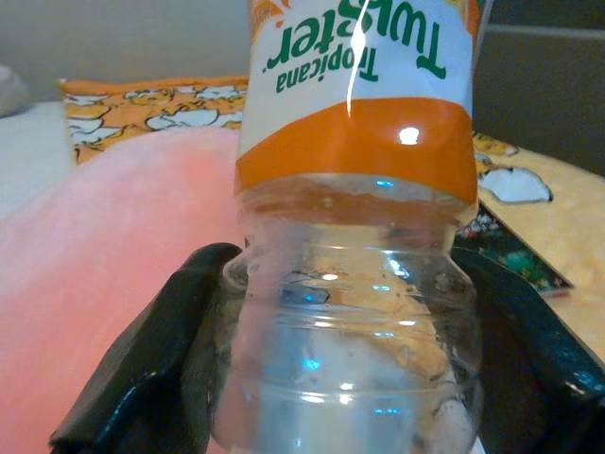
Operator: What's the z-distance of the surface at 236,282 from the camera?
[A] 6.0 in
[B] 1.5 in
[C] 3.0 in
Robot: [C]
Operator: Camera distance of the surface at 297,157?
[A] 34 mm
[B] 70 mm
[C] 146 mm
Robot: [B]
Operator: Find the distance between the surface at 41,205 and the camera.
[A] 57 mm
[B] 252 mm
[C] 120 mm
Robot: [B]
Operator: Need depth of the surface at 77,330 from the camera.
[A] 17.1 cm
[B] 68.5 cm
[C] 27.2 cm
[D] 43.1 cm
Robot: [A]
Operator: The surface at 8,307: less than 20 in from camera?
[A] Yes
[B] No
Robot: [A]
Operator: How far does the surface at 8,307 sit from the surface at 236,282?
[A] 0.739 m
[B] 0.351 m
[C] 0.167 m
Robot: [C]
